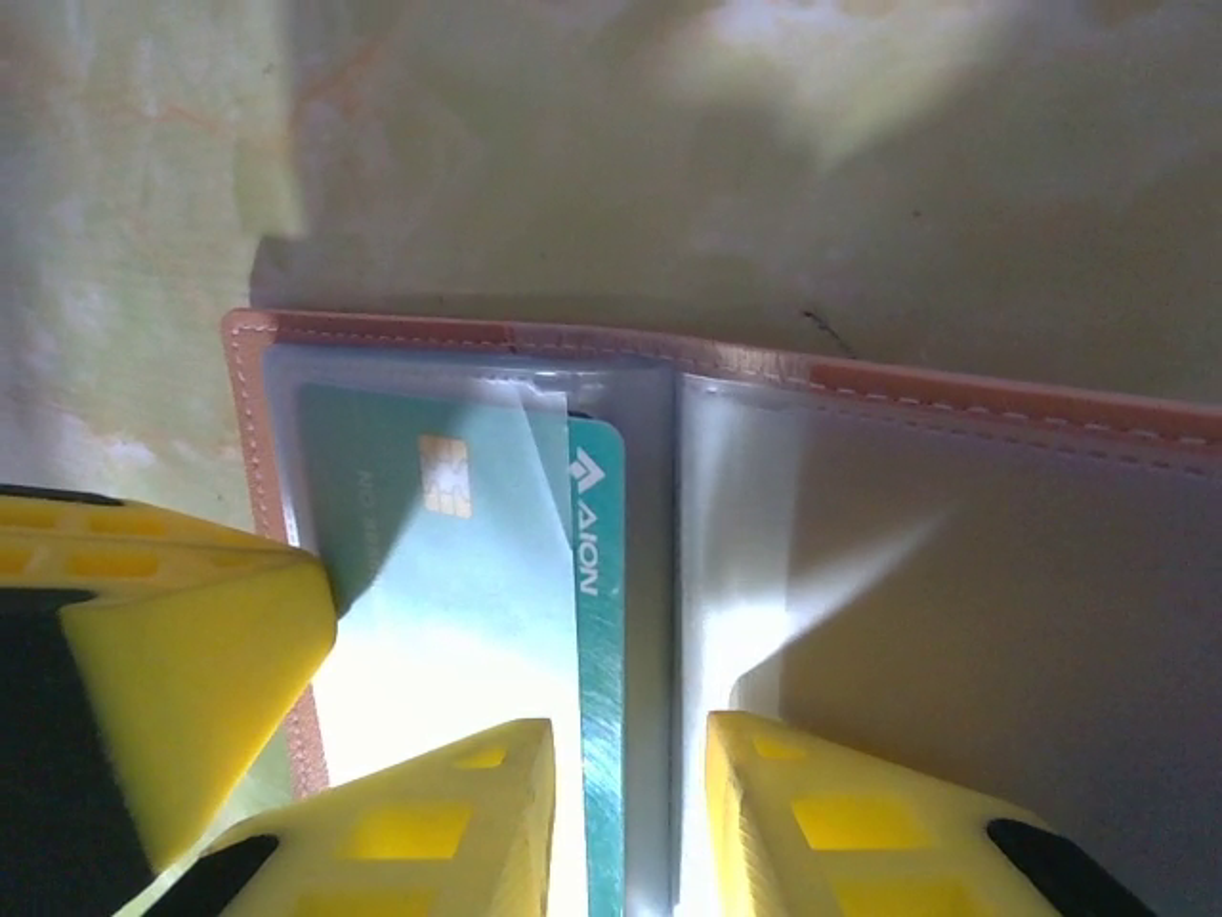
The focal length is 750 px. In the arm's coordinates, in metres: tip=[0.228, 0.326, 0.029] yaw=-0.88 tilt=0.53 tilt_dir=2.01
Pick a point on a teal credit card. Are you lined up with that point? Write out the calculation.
Teal credit card: at (596, 447)
Where the gripper would land: (642, 735)
Error right in the picture: about -0.005 m
Error up in the picture: about 0.038 m
Picture right, in the arm's axes = (cos(yaw), sin(yaw)) = (cos(-0.88), sin(-0.88)) = (0.637, -0.771)
Picture up, in the arm's axes = (-sin(yaw), cos(yaw)) = (0.771, 0.637)
Move = error right * picture right + error up * picture up = -0.005 * (0.637, -0.771) + 0.038 * (0.771, 0.637) = (0.026, 0.028) m
Target = tip + move = (0.228, 0.326) + (0.026, 0.028) = (0.254, 0.354) m
Distance to move = sqrt(0.026^2 + 0.028^2) = 0.038 m
Lined up (within 0.02 m)? 0.038 >= 0.02, so no
